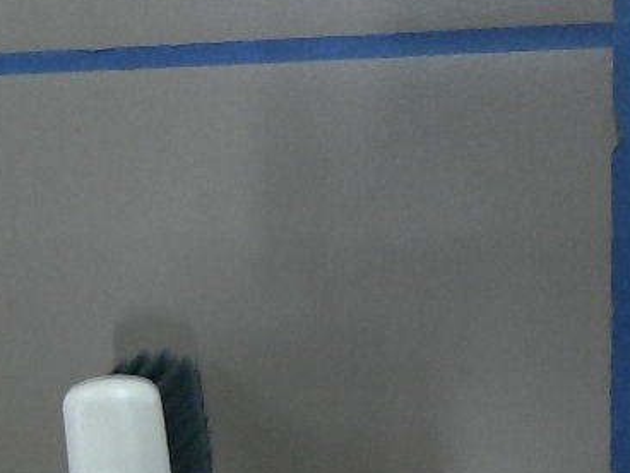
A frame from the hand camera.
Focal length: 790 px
range to point (x=185, y=180) ... 354 mm.
depth reading for point (x=161, y=139) ... 356 mm.
point (x=238, y=35) range from camera ... 352 mm.
depth at point (x=161, y=335) ... 353 mm.
viewer distance to point (x=2, y=461) ... 366 mm.
distance camera to point (x=493, y=60) ... 329 mm.
point (x=262, y=328) depth value ... 343 mm.
